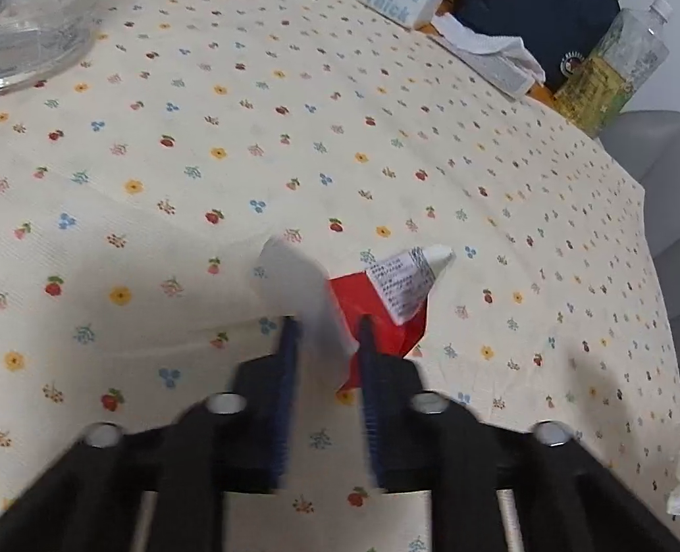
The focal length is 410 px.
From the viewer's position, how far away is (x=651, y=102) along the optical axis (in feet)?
1.95

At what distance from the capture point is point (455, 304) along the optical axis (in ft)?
0.63

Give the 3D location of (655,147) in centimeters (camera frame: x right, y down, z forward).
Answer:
(55.6, -20.0, 52.0)

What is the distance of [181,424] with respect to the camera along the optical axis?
0.07 metres

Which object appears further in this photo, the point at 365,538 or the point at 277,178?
the point at 277,178

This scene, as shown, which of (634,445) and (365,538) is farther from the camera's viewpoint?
(634,445)

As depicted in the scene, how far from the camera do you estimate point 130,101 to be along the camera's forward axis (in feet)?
0.56

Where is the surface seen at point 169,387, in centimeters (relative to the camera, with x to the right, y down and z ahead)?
(-5.5, 3.8, 12.2)

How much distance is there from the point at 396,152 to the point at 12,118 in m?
0.21

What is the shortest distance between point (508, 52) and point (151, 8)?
43.8 centimetres

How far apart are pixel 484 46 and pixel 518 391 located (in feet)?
1.43

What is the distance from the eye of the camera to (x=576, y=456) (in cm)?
6.2

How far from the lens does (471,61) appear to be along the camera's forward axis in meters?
0.38

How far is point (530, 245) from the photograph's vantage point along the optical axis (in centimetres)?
24.7

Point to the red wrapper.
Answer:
(393,312)

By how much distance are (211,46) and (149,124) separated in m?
0.09

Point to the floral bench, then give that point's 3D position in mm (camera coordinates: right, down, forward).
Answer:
(193, 147), at (-69, -59, 175)

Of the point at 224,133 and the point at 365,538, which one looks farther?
the point at 224,133

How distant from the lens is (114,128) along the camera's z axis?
161 millimetres
